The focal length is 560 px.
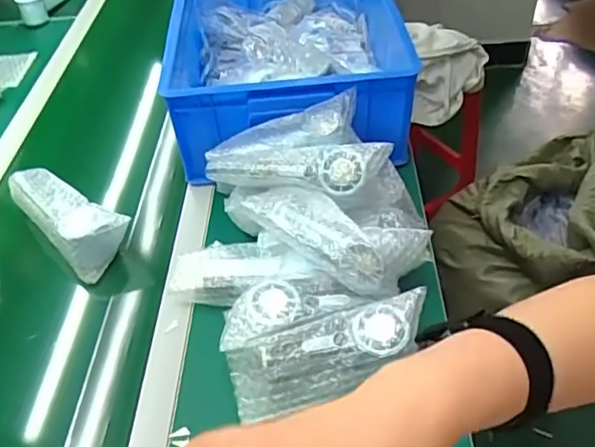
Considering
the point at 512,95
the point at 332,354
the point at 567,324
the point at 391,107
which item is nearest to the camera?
the point at 567,324

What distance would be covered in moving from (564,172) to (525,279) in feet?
0.807

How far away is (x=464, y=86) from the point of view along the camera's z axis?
4.226 ft

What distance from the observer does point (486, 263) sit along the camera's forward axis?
1.055 m

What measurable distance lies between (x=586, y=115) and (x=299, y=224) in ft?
6.526

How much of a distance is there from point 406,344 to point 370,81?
0.346 metres

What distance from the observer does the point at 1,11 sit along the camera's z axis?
135.2 cm

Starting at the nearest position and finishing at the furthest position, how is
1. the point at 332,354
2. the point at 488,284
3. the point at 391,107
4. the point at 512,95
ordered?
the point at 332,354, the point at 391,107, the point at 488,284, the point at 512,95

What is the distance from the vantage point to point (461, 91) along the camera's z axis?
4.136 ft

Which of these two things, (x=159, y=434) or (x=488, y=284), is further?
(x=488, y=284)

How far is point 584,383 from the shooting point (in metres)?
0.356

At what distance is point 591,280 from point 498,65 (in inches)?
77.80

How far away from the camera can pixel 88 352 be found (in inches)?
39.37

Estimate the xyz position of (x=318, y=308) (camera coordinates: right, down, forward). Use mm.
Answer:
(22, 91, 606)

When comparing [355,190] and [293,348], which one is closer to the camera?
[293,348]

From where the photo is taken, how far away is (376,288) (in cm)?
60.5

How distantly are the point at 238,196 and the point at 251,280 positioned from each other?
4.54 inches

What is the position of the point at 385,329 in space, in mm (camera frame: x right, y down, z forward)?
(89, 107, 571)

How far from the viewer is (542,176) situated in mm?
1114

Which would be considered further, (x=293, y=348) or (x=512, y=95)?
(x=512, y=95)

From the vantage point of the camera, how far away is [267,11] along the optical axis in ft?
3.523

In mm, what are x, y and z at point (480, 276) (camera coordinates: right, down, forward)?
(341, 99, 1055)

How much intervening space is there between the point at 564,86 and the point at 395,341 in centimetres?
200.5
